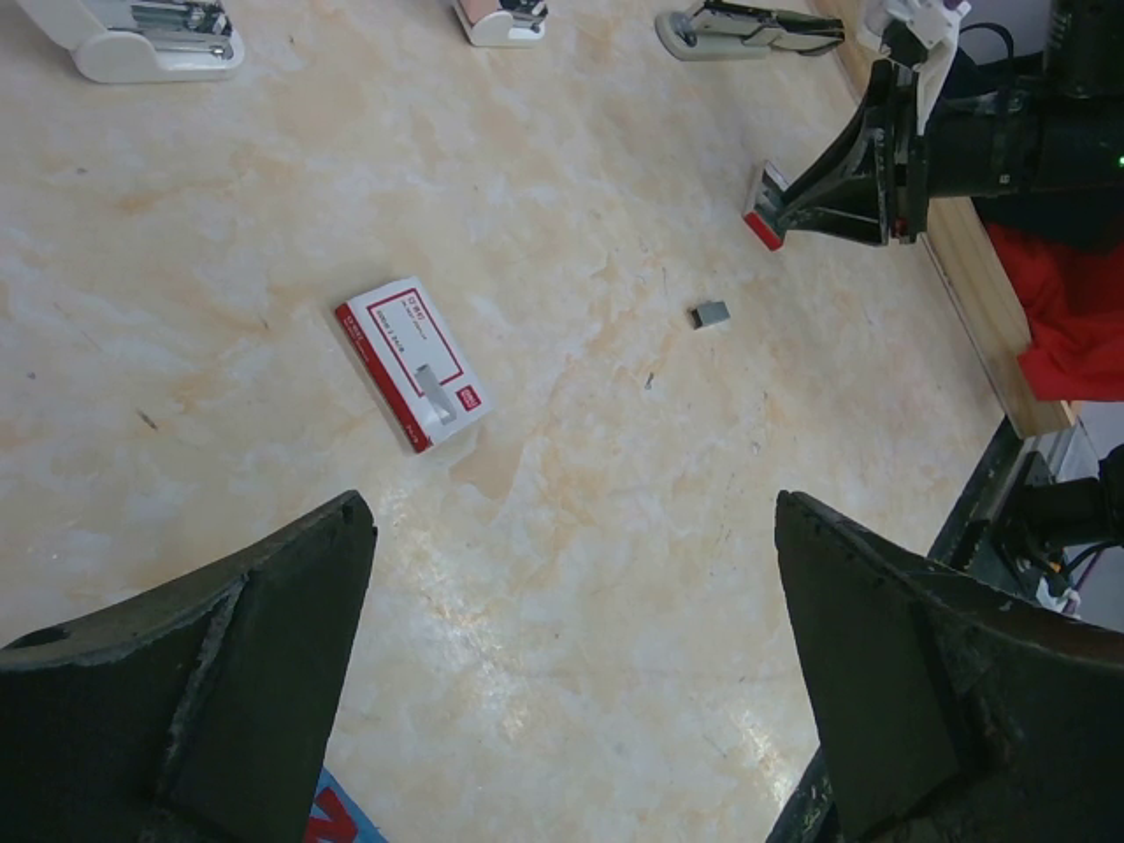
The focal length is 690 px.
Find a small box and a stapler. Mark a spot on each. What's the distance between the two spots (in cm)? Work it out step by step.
Small box: pixel (399, 334), depth ≈ 28.5 cm
Stapler: pixel (118, 39), depth ≈ 23.7 cm
Difference in the image plane ≈ 13.0 cm
Depth difference = 28.5 - 23.7 = 4.8 cm
Total distance = √(difference in the image plane² + depth difference²) = √(13.0² + 4.8²) = 13.9 cm
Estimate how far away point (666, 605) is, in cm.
35.6
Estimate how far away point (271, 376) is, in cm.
26.0
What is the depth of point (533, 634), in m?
0.302
